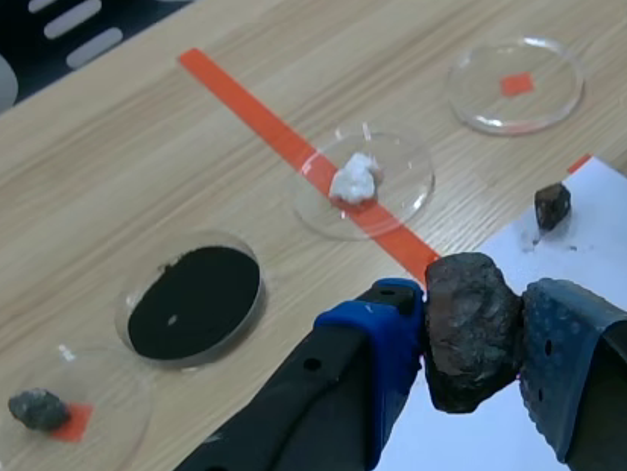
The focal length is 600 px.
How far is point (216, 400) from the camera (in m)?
0.318
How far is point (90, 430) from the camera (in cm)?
31.9
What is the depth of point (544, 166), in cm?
37.0
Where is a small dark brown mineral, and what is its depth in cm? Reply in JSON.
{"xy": [471, 306], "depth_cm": 13.7}
